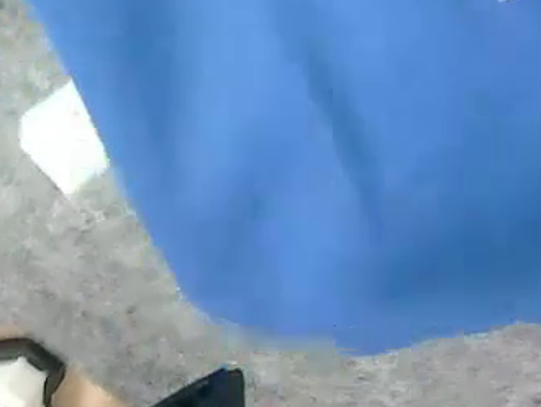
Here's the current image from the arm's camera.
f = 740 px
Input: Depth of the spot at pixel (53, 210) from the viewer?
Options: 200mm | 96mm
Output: 200mm
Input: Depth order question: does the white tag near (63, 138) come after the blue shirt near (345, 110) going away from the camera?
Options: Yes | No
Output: Yes
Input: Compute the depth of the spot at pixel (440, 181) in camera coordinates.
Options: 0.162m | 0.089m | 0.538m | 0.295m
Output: 0.162m
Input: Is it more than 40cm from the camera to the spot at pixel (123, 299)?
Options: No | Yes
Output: No
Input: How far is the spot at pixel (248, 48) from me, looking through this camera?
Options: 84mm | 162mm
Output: 162mm
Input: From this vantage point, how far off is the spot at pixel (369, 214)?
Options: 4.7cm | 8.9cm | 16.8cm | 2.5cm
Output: 16.8cm
